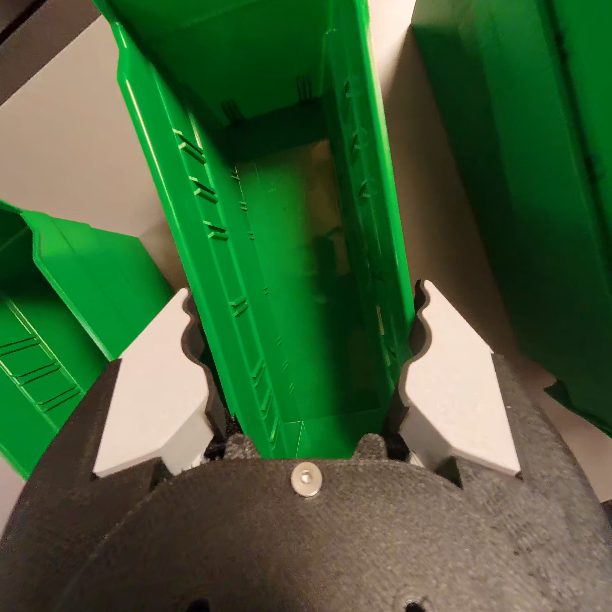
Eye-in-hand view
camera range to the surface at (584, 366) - 5.7 in
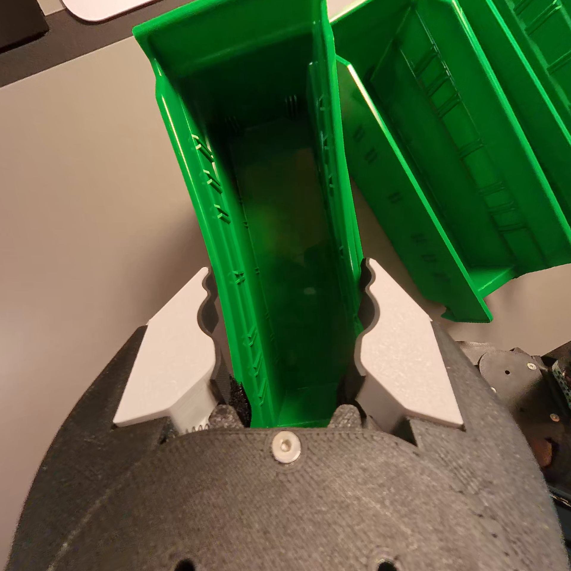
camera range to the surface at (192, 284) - 4.3 in
